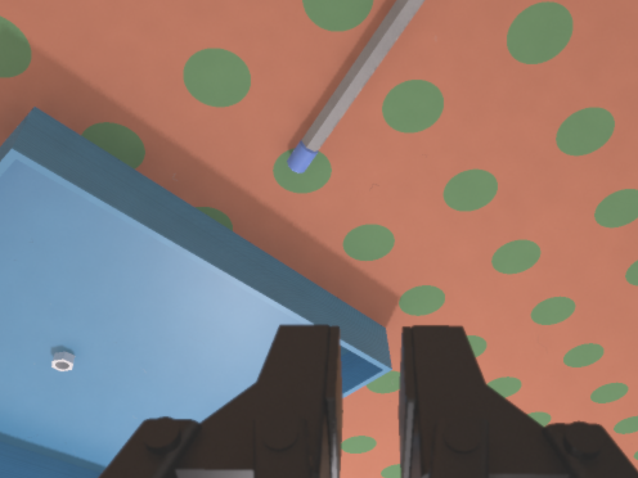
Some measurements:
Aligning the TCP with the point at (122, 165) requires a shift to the left.
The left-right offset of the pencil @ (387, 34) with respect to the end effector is 5 millimetres to the right.
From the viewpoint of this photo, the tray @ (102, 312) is 300 millimetres away.
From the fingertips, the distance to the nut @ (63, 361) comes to 264 millimetres.
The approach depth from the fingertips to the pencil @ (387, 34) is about 139 millimetres.
